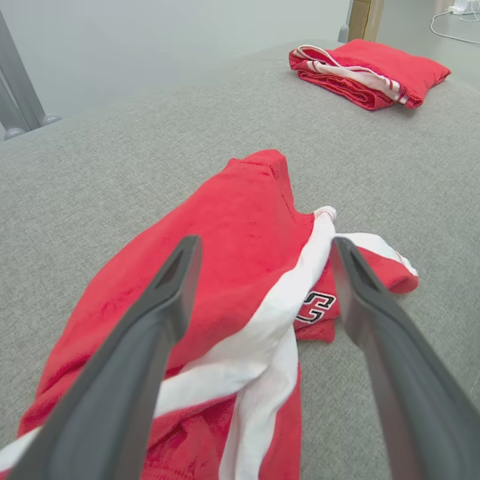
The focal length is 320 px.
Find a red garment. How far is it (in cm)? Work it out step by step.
Location: (381, 77)
Edges: (292, 50), (426, 93)
Size in the image = sqrt((426 - 292)^2 + (93 - 50)^2) = 141 px
Real size ≈ 18.4 cm
Distance from the camera = focal length * real size / size in the image = 320 * 18.4 / 141 = 41.8 cm
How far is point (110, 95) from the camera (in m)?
0.678
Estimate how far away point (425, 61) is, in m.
0.477
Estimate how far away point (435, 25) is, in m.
1.936
